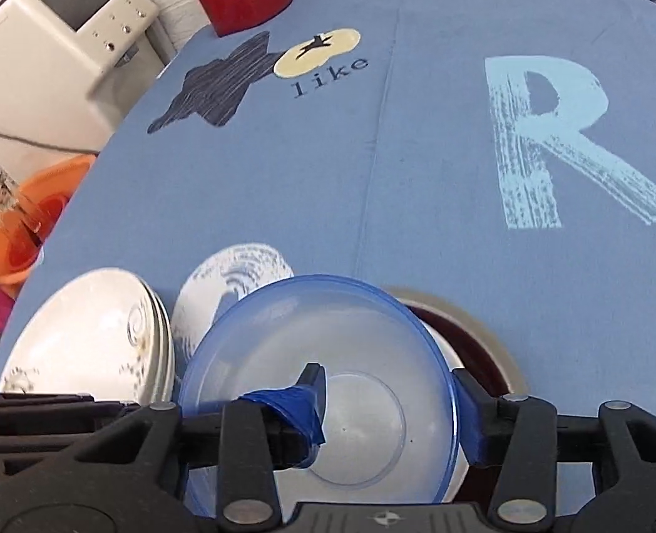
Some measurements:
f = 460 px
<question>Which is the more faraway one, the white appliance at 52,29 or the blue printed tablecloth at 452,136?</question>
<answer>white appliance</answer>
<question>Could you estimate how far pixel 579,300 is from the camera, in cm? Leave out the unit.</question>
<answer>22.0</answer>
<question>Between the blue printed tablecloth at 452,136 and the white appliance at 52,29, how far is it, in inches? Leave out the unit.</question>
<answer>25.5</answer>
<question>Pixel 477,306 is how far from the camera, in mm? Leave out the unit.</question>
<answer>243</answer>
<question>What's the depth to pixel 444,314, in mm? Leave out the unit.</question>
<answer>197</answer>
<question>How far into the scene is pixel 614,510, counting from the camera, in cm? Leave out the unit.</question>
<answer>4.9</answer>
